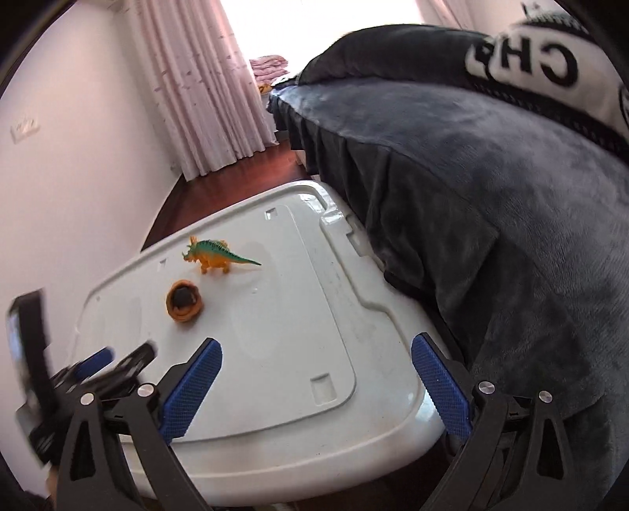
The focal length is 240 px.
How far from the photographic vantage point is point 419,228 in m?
0.19

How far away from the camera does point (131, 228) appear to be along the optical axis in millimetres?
999

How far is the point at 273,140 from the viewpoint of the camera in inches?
68.81

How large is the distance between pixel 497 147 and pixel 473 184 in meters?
0.04

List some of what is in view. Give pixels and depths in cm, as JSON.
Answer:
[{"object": "dinosaur", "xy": [214, 255], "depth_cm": 29.6}, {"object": "dark blue blanket", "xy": [491, 196], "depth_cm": 10.8}]

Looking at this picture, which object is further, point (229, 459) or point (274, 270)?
point (274, 270)

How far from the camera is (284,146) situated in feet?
5.73

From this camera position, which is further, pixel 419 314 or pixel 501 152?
pixel 419 314

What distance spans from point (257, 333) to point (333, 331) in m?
0.08

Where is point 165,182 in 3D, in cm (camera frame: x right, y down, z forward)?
(-113.9, -68.3, 146.5)

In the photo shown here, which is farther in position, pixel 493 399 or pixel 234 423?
pixel 234 423

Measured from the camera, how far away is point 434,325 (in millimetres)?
200

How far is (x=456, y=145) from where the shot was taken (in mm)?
130

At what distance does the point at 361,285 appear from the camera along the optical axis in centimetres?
24.6

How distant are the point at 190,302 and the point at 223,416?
0.15 metres

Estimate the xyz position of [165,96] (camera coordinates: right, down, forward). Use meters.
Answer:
(-1.144, -1.339, 1.171)

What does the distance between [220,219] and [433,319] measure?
38.8 centimetres

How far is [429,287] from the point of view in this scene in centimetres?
21.2
